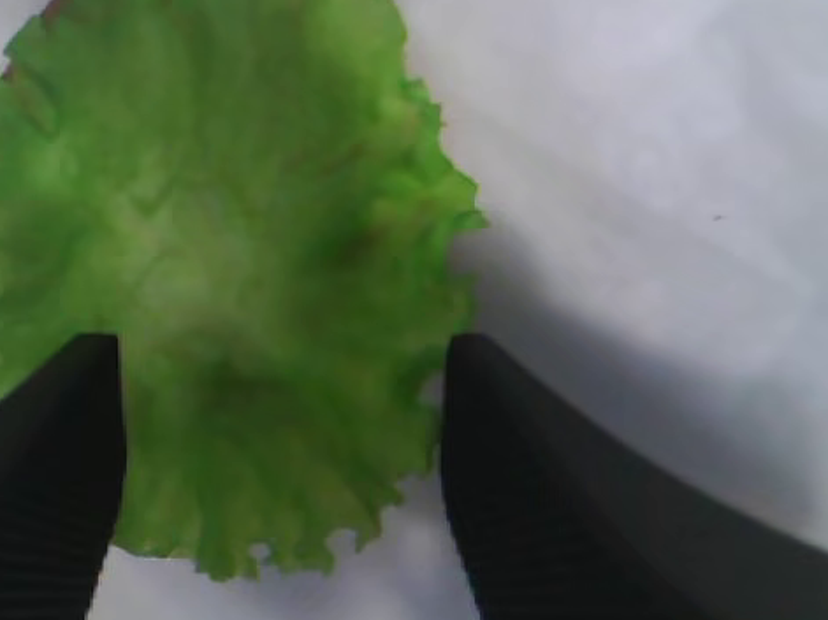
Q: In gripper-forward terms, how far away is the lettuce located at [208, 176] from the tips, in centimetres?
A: Something like 4.3 centimetres.
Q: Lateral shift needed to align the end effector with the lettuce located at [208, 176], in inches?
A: Estimate: 0.6 inches left.
